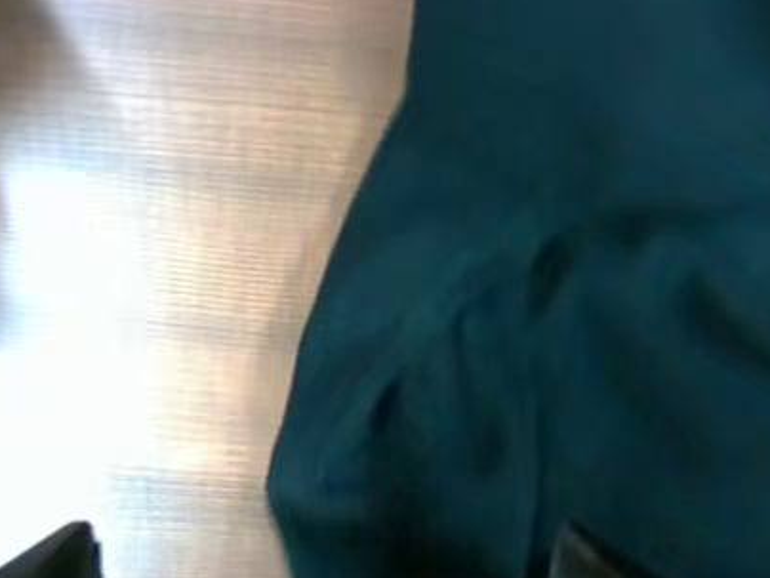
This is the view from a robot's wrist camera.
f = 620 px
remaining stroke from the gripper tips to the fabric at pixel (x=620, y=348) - 13 centimeters
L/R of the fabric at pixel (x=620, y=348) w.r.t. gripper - right
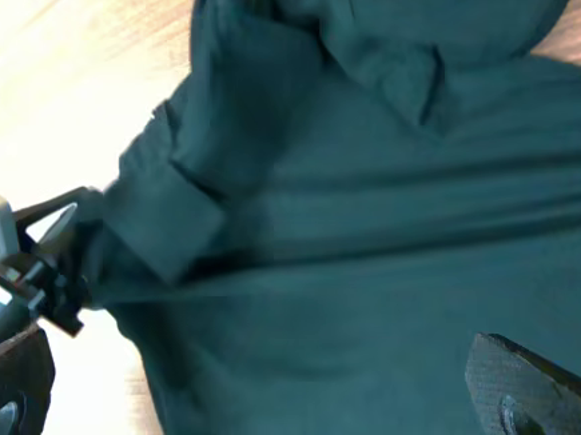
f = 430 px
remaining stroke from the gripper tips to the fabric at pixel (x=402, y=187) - 17 centimeters
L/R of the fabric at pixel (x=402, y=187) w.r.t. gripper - right
